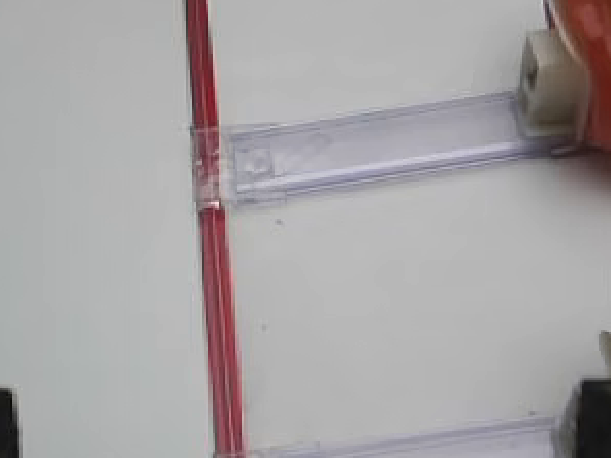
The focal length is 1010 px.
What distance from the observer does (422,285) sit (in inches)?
14.68

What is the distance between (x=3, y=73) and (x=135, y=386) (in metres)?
0.172

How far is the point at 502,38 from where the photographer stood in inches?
17.02

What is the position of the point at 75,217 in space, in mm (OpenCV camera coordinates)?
(-93, -5, 405)

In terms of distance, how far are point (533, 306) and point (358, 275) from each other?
6.4cm

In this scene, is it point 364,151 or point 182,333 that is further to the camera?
point 364,151

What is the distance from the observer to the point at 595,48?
1.164 ft

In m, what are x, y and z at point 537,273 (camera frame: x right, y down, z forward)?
(0.085, 0.016, 0.371)

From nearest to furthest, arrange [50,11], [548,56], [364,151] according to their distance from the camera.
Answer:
1. [548,56]
2. [364,151]
3. [50,11]

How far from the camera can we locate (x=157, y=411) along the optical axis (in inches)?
14.02

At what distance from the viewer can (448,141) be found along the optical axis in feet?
1.333

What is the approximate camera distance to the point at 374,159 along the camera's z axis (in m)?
0.405

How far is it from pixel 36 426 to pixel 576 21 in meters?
0.239

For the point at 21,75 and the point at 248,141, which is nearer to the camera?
the point at 248,141

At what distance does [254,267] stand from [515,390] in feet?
0.348

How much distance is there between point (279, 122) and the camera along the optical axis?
1.379 ft

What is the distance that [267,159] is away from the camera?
41.0 cm

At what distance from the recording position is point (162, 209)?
15.85 inches

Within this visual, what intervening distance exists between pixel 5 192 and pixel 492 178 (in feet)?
0.649

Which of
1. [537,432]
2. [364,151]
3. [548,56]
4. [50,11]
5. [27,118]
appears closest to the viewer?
[537,432]

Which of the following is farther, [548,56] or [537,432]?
[548,56]

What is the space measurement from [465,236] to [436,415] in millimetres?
73

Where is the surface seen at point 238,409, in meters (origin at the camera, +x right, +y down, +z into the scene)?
(-0.023, 0.063, 0.353)
